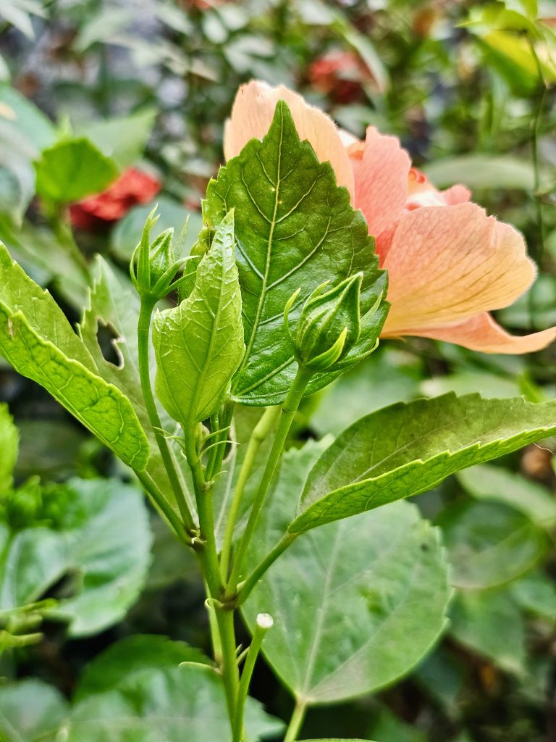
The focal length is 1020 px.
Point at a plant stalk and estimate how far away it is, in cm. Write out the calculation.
Position in the image: (268, 472)
Edges: (228, 595), (302, 368)
Span in the image = √((302 − 228)² + (595 − 368)²) = 239 px
Real span ≈ 5.5 cm
Depth = focal length × real span ÷ span in the image = 1020 × 5.5 ÷ 239 = 23.5 cm
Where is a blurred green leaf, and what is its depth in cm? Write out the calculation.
Position in the image: (347, 594)
Edges: (316, 445), (365, 692)
Span in the image = √((365 − 316)² + (692 − 445)²) = 252 px
Real span ≈ 8.1 cm
Depth = focal length × real span ÷ span in the image = 1020 × 8.1 ÷ 252 = 32.8 cm
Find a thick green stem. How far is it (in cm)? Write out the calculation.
Position in the image: (155, 413)
Edges: (142, 298), (188, 531)
Span in the image = √((188 − 142)² + (531 − 298)²) = 237 px
Real span ≈ 5.5 cm
Depth = focal length × real span ÷ span in the image = 1020 × 5.5 ÷ 237 = 23.7 cm
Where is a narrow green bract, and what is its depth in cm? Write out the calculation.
Position in the image: (202, 336)
Edges: (181, 424), (232, 213)
Span in the image = √((232 − 181)² + (424 − 213)²) = 217 px
Real span ≈ 4.7 cm
Depth = focal length × real span ÷ span in the image = 1020 × 4.7 ÷ 217 = 22.1 cm
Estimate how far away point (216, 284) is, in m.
0.21
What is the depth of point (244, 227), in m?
0.24
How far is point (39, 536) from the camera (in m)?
0.40
